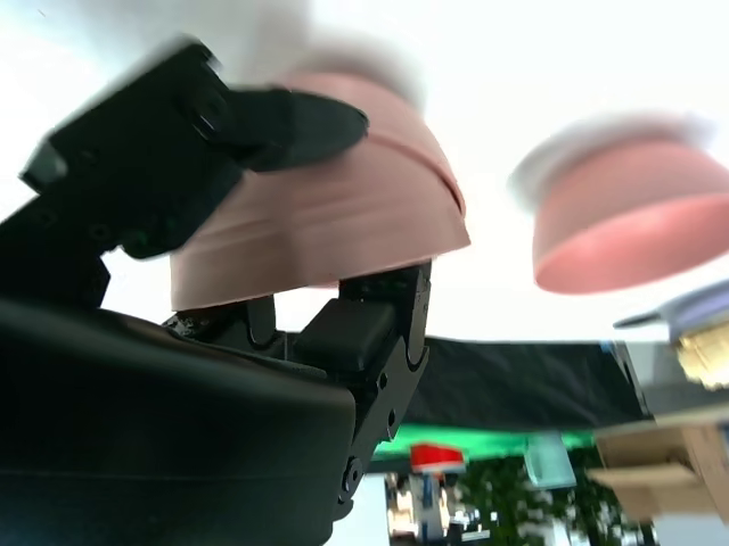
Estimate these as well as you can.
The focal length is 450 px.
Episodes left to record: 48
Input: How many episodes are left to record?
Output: 48 episodes
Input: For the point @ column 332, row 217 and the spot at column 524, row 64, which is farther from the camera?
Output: the spot at column 524, row 64
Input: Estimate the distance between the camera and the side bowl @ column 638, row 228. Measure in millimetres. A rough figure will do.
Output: 289 millimeters
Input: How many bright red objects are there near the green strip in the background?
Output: One
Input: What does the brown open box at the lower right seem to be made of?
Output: Cardboard
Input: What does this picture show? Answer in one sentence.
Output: A black gripper is at a pink bowl over a white surface, with another pink bowl to the right and a cluttered room in the background.
